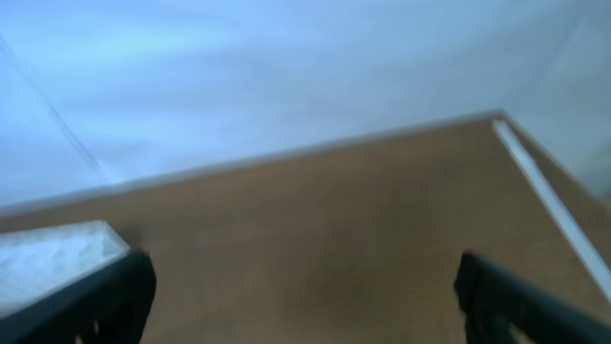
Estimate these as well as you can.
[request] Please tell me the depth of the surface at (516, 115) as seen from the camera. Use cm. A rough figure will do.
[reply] 67 centimetres
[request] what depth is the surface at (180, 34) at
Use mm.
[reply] 393 millimetres
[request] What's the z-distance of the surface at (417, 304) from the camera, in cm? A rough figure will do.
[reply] 40 centimetres
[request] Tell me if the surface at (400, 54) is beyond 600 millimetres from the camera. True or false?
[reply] false
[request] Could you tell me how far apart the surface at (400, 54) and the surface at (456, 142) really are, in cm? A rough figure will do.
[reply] 22 centimetres
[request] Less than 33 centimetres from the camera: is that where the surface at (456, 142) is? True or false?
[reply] false
